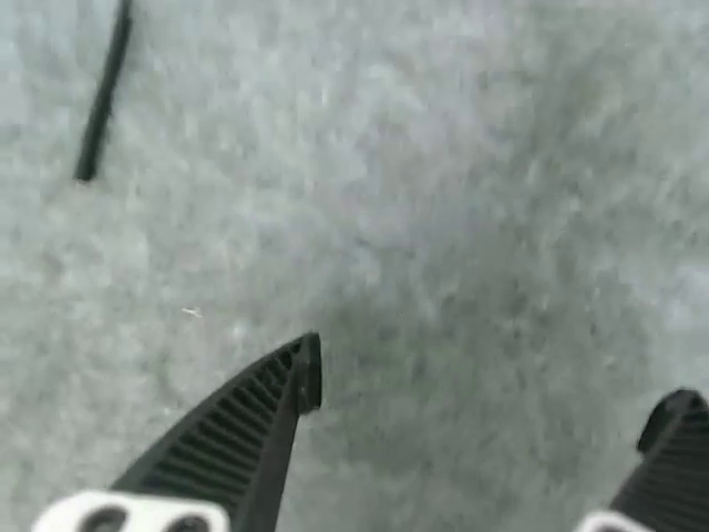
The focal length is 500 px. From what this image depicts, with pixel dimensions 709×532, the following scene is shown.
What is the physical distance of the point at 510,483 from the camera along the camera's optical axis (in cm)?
13.4

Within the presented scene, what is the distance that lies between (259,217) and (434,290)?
0.174ft

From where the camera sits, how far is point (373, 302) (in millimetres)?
138

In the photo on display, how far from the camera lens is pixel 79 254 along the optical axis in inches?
5.43

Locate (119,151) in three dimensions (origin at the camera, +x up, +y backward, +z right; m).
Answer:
(0.032, -0.141, -0.069)

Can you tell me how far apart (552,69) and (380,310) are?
0.086 metres

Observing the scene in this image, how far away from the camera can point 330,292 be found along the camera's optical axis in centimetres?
13.8

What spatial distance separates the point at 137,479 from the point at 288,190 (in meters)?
0.084

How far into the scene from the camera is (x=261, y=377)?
110 mm

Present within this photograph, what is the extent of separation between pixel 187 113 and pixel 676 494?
143mm

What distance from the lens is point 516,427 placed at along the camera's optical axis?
0.443ft

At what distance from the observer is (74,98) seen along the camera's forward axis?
142 mm

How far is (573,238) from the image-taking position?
0.141 metres

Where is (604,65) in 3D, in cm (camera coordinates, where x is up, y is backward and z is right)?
(5.8, -14.6, 7.0)

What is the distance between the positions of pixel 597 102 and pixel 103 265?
0.147 metres

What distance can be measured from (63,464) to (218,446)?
73 millimetres

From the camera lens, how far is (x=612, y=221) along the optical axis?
141mm

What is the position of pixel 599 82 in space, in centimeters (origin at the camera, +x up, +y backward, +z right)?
(5.3, -14.6, 6.8)
